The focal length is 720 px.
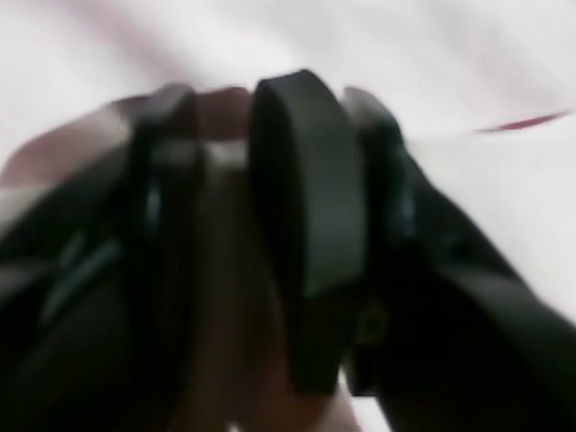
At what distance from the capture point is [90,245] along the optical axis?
8.4 centimetres

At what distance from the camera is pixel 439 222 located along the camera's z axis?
88 millimetres

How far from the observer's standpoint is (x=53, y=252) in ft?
0.264

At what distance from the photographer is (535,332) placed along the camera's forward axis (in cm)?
7.1

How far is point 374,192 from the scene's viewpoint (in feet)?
0.299

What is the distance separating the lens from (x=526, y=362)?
68 mm
